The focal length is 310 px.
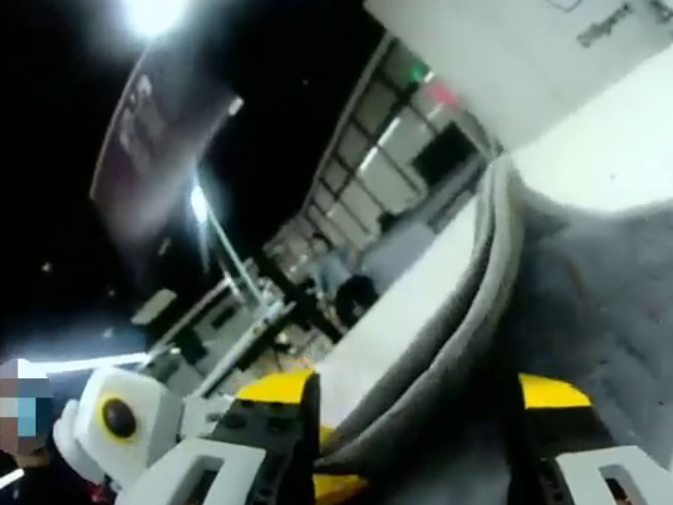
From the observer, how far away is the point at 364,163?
4.537 meters

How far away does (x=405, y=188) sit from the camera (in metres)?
4.263

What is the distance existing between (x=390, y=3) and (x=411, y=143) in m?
1.871

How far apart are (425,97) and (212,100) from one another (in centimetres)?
329.6

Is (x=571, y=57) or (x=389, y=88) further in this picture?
(x=389, y=88)

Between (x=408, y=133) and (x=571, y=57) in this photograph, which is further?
(x=408, y=133)

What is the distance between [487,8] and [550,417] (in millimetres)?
2678

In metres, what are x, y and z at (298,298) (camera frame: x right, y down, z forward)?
(-0.085, 0.101, 0.689)

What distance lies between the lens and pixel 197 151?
21.45 inches

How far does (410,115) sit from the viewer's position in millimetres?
3476

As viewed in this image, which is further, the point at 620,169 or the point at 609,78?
the point at 609,78

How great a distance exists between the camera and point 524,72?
178.8 cm

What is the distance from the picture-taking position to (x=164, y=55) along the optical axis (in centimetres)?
51.1

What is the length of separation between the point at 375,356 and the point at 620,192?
1.139 ft

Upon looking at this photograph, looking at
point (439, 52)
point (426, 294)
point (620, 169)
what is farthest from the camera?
point (439, 52)

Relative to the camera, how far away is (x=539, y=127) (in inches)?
77.60

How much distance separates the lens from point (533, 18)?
1462 mm

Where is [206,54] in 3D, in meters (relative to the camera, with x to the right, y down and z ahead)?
(-0.279, -0.372, 0.494)

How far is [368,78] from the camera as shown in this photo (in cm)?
344.3

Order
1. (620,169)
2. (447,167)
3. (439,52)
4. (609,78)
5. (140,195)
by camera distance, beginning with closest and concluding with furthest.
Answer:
1. (620,169)
2. (140,195)
3. (609,78)
4. (439,52)
5. (447,167)

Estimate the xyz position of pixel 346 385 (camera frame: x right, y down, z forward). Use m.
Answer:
(0.007, 0.177, 0.397)

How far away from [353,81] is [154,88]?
349.7 cm

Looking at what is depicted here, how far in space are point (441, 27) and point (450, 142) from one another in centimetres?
118.5
